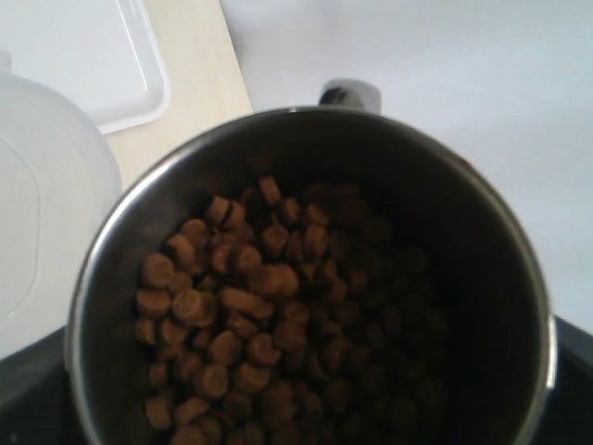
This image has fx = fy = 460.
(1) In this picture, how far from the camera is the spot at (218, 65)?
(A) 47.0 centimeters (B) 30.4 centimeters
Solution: A
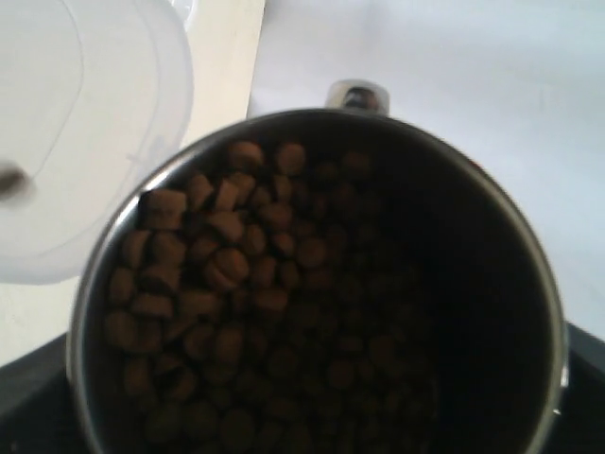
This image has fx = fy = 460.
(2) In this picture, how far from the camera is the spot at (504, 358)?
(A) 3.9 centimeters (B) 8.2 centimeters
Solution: B
